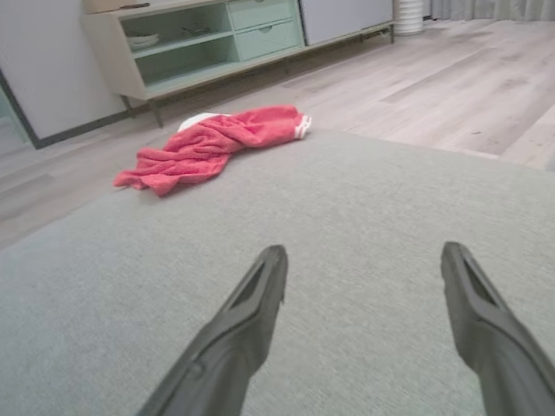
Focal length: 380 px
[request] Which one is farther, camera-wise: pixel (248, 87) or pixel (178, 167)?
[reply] The more distant is pixel (248, 87).
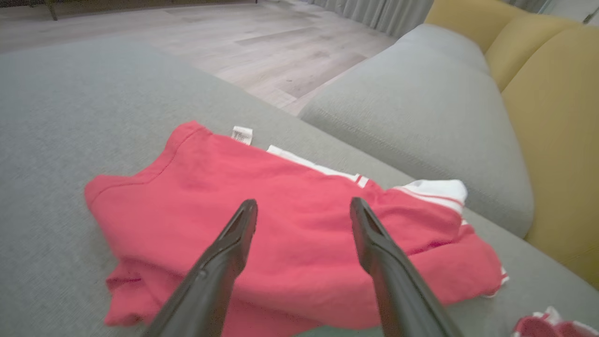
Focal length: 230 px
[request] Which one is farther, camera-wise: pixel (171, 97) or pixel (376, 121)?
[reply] The more distant is pixel (376, 121).
